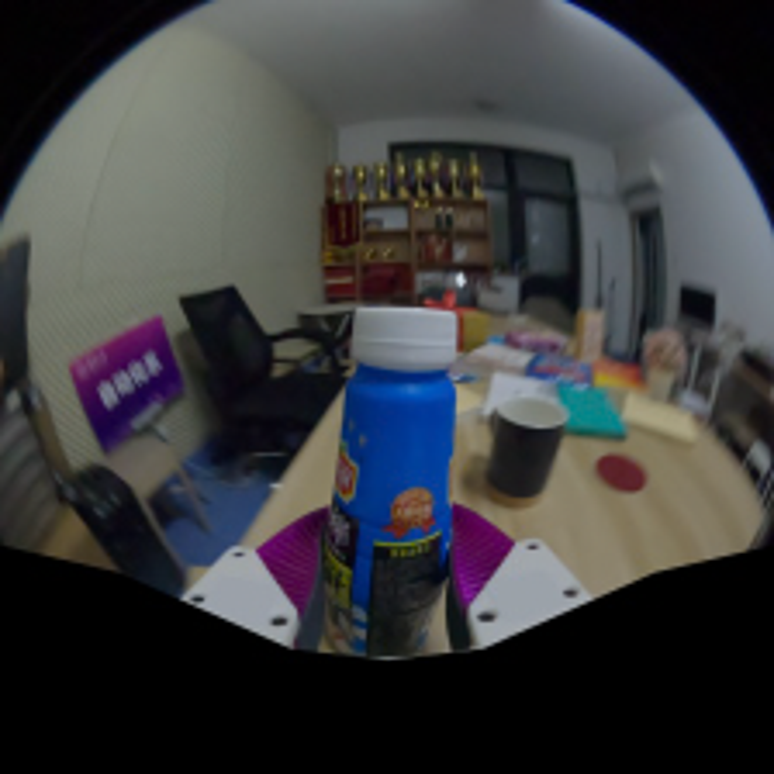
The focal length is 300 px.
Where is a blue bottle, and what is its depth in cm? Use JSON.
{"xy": [399, 468], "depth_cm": 8.5}
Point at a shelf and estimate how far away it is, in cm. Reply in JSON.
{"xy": [409, 215], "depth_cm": 277.9}
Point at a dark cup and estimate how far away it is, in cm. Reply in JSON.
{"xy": [523, 444], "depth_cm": 27.7}
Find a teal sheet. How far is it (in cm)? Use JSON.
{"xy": [592, 412], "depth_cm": 46.2}
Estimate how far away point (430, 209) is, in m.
2.756
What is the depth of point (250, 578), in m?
0.072
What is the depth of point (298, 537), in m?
0.101
